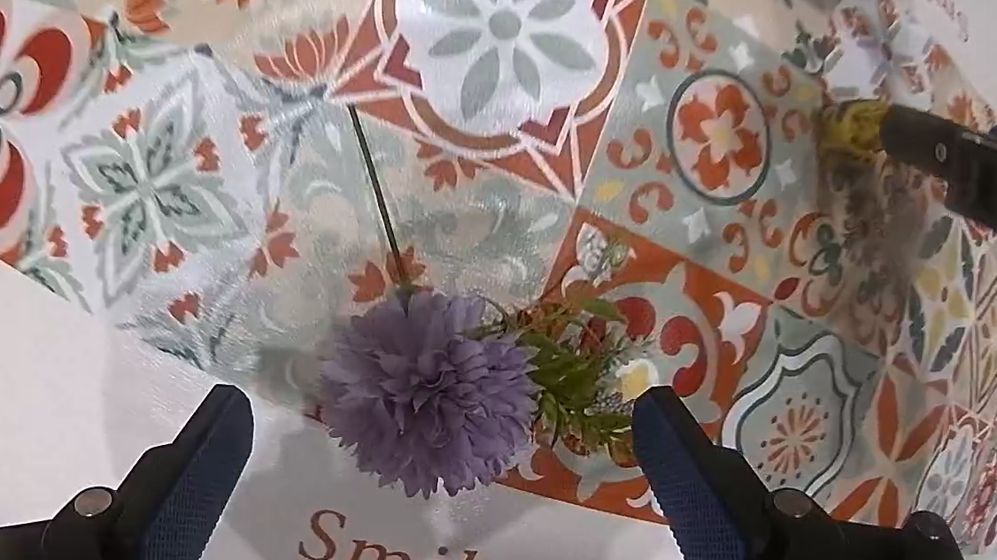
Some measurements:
### Measure the width of the purple flower from the image.
(a) 2.7 centimeters
(b) 1.3 centimeters
(c) 5.6 centimeters
(d) 11.7 centimeters
c

### What distance is the purple flower from the camera at?
(a) 40.0 centimeters
(b) 12.7 centimeters
(c) 22.5 centimeters
b

